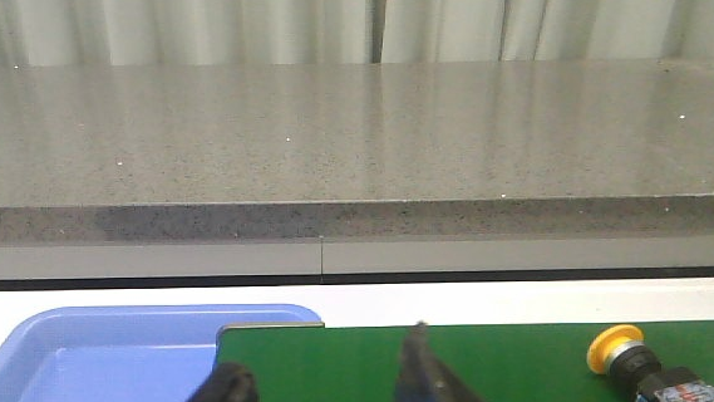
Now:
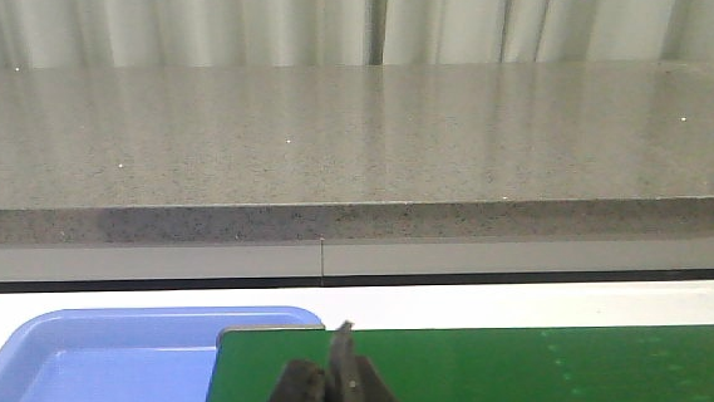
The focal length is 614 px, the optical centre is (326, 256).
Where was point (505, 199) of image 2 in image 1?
[504, 196]
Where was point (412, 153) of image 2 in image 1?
[411, 151]
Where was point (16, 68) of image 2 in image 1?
[15, 66]
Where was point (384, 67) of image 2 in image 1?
[383, 65]
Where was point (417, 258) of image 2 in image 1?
[416, 255]
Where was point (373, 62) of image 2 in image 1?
[372, 60]
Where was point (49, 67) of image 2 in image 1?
[48, 65]
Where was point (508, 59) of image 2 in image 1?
[507, 57]
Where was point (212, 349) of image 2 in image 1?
[212, 347]
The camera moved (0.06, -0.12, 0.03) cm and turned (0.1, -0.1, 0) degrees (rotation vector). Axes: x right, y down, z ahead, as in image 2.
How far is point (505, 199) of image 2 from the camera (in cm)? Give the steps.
Same point in image 1: (504, 196)
Lens distortion: small
With the camera's turn undone = (504, 196) rotated by (-0.1, 0.1, 0) degrees = (505, 197)
Parallax in y = 197 - 199 = -2 px, too small to triangulate
Depth by eye ≈ 58.7 cm
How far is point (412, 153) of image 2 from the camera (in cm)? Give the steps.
Same point in image 1: (411, 151)
Lens distortion: small
With the camera's turn undone = (411, 151) rotated by (-0.1, 0.1, 0) degrees = (412, 152)
Parallax in y = 152 - 153 = -1 px, too small to triangulate
Depth by eye ≈ 70.7 cm
